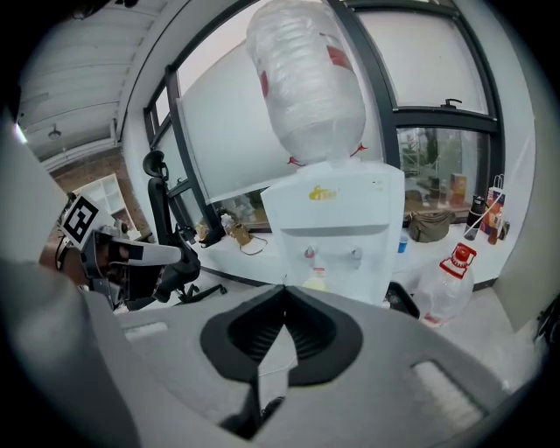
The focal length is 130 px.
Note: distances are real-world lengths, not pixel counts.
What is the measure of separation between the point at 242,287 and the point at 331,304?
1261 mm

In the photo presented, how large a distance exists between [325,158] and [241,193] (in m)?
0.999

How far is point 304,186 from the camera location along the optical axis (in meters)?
0.256

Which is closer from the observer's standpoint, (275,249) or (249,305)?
(249,305)

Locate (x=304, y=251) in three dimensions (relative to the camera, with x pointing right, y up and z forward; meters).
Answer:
(0.061, -0.088, 0.373)

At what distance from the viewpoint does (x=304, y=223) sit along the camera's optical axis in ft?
0.963

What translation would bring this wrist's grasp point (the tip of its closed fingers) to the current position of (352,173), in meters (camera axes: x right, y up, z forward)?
(0.129, 0.137, 0.105)

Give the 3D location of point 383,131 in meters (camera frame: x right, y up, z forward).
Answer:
(0.516, 0.459, 0.505)

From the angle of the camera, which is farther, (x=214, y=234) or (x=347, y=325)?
(x=214, y=234)

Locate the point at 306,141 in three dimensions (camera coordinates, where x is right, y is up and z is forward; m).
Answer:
(0.052, 0.177, 0.266)

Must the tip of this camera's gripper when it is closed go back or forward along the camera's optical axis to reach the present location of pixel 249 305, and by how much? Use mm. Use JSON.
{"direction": "back", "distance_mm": 39}

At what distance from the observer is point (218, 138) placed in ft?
3.240

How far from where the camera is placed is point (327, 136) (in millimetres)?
233

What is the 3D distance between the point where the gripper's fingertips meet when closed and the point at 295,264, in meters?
0.293

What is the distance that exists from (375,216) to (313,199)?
126 mm

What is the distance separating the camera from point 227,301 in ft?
0.225

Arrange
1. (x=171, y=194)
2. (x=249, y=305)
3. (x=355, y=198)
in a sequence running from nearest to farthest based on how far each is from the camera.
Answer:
(x=249, y=305) → (x=355, y=198) → (x=171, y=194)

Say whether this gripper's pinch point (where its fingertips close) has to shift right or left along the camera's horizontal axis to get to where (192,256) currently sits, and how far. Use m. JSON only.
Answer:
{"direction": "left", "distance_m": 0.638}

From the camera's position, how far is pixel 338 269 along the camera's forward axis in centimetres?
35.5

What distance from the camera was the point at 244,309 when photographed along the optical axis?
6.3 cm

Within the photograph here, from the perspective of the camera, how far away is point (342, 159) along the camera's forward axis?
0.255 metres

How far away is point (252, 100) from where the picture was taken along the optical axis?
744 millimetres

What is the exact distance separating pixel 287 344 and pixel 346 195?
0.912 m

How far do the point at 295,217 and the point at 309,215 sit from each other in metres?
0.033

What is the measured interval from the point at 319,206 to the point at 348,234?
0.107 metres

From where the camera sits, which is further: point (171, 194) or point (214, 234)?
point (171, 194)

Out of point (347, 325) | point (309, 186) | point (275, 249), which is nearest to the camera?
point (347, 325)
